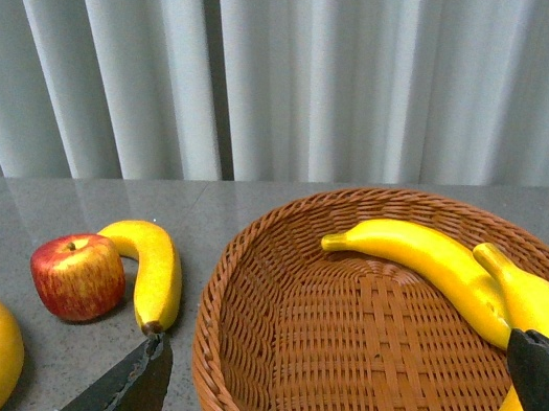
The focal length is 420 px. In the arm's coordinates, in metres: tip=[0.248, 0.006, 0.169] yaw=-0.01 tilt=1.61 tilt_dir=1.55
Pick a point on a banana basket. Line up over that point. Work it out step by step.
Banana basket: at (221, 338)
Spot straight below the gripper: below the image
Offset right in the image ~ -0.054 m
Offset up in the image ~ 0.118 m
Image right, in the arm's axes = (cos(yaw), sin(yaw)) = (cos(-0.01), sin(-0.01)) = (1.000, -0.010)
Image up, in the arm's axes = (-sin(yaw), cos(yaw)) = (0.010, 1.000)
Move = offset right * image right + offset up * image up = -0.054 * (1.000, -0.010) + 0.118 * (0.010, 1.000) = (-0.053, 0.119) m
Target = tip + move = (0.248, 0.006) + (-0.053, 0.119) = (0.195, 0.125) m
Length of the move = sqrt((-0.053)**2 + 0.119**2) = 0.130 m
Lined up before the move (within 0.02 m)? 0.130 >= 0.02, so no
